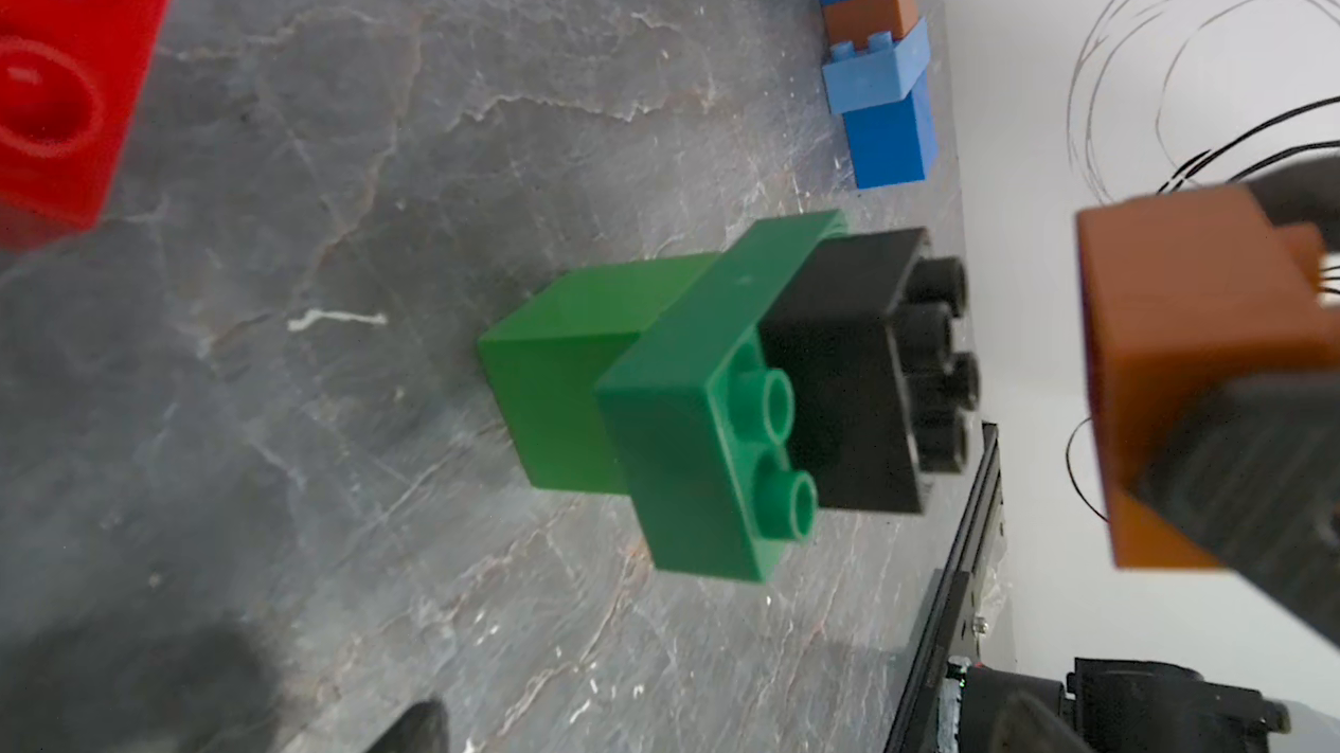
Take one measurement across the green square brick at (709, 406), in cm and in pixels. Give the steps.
True size ≈ 5.0 cm
Edge pixels: (691, 572), (726, 250)
Apparent size = √((726 − 691)² + (572 − 250)²) = 324 px
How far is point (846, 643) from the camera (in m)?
0.29
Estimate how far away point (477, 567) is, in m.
0.13
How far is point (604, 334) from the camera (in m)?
0.12
